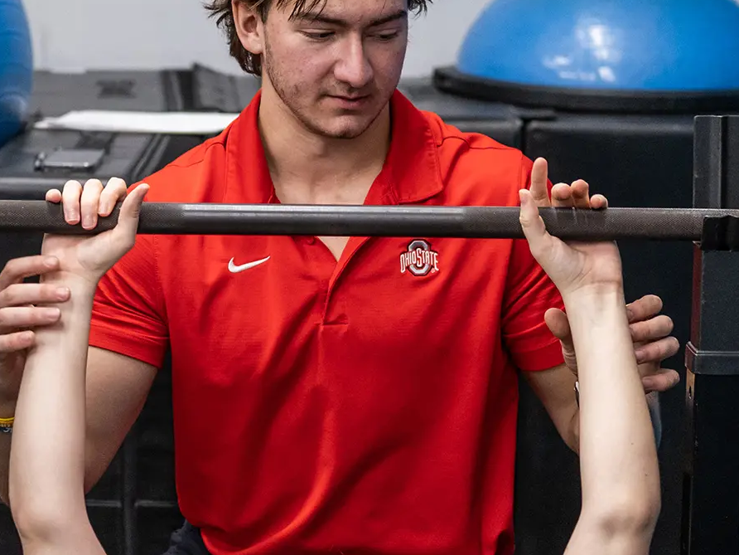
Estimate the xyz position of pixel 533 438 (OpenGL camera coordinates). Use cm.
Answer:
(31, -30, -296)

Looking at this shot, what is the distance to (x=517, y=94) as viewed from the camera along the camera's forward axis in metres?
2.98

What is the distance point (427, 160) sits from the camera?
2055 mm

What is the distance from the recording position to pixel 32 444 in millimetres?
1499

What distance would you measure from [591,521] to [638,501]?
0.05 metres

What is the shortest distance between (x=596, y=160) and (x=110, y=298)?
118 cm

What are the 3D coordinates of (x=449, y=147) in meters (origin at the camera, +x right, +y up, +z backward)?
(0.11, 0.17, -2.08)

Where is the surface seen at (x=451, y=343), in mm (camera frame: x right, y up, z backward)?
(105, -84, -2001)

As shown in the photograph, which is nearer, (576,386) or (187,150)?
(576,386)

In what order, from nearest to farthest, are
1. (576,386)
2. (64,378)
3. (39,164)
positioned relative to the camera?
(64,378) < (576,386) < (39,164)

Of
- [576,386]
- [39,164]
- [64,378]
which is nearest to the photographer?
[64,378]

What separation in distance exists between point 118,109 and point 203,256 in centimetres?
107

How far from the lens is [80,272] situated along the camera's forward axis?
1.58 metres

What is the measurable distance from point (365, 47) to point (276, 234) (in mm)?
393

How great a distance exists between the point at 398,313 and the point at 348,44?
1.15 feet

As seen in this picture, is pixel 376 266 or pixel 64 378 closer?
pixel 64 378

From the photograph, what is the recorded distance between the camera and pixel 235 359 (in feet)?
6.49

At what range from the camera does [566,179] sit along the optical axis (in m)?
2.85

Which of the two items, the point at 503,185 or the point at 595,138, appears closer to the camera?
the point at 503,185

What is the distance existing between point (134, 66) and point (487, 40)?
3.03 ft

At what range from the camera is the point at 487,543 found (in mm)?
2041

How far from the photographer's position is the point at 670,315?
2985mm

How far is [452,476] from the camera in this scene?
6.59 feet
